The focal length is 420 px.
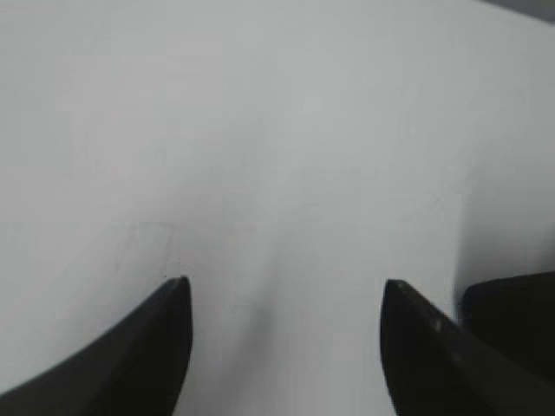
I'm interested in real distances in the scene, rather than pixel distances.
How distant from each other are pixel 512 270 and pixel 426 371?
0.218 m

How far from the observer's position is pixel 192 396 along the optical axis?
22.8 centimetres

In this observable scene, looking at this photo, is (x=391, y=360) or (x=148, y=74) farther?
(x=148, y=74)

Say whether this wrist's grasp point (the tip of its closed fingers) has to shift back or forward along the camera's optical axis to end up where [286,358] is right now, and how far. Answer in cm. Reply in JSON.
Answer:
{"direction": "forward", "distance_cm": 11.9}

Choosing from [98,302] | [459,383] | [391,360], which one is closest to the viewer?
[459,383]

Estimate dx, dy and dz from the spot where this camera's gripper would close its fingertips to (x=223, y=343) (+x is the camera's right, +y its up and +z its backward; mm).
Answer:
(-34, -50, -119)

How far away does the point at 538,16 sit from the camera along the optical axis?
0.364 m

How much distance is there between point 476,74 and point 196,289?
25.7 centimetres

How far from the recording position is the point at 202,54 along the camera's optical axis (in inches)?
12.15

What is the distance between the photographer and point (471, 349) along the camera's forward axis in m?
0.082

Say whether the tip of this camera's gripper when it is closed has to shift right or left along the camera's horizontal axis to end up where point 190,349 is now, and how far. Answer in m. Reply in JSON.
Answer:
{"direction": "left", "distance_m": 0.027}

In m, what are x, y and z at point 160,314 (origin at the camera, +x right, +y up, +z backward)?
(-0.026, -0.026, -0.095)

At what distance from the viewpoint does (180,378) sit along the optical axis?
0.360ft

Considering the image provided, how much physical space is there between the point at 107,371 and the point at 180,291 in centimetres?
3.4

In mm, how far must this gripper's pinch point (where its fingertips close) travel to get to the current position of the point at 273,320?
132

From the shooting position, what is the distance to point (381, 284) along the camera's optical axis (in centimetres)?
25.9

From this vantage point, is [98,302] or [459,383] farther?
[98,302]

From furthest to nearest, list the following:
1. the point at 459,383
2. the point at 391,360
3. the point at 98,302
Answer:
the point at 98,302
the point at 391,360
the point at 459,383

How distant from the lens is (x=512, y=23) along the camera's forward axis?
351 millimetres

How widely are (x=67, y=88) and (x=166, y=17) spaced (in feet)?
0.295

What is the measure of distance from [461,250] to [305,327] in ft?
0.370

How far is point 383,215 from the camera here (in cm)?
27.6

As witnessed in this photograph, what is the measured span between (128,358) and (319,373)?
0.594 feet

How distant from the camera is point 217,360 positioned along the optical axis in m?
0.236

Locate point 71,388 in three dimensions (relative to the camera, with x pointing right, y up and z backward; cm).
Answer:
(-3.3, -3.0, -6.8)

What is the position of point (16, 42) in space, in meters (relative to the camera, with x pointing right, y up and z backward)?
(-0.181, 0.105, -0.294)
